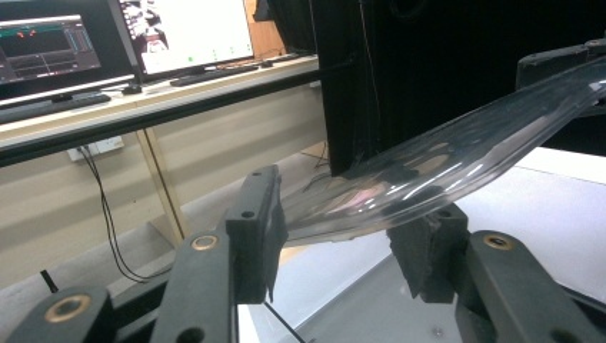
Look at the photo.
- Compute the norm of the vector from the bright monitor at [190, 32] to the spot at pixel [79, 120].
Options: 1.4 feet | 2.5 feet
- 2.5 feet
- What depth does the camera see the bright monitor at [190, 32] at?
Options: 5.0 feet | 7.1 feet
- 5.0 feet
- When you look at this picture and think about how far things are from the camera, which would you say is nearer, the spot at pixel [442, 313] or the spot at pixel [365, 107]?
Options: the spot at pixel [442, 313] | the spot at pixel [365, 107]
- the spot at pixel [442, 313]
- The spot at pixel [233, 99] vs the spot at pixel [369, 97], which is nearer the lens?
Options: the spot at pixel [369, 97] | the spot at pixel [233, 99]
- the spot at pixel [233, 99]
